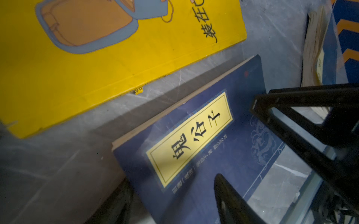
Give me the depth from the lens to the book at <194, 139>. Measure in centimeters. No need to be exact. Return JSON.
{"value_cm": 11}

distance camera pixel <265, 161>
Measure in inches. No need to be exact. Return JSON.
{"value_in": 6}

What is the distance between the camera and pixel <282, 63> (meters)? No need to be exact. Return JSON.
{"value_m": 0.21}

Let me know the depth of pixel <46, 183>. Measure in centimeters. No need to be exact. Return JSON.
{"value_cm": 8}

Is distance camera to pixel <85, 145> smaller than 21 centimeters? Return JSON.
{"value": true}

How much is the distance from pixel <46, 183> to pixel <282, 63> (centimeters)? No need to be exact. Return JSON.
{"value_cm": 31}

